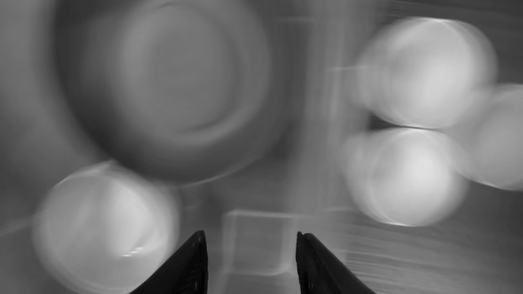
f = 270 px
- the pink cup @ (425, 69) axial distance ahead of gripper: 5.7in
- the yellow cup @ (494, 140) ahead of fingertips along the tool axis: 4.9in
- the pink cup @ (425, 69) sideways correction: 5.2in to the right
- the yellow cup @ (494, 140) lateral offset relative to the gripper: 7.5in to the right
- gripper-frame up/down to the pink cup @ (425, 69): 1.6in up
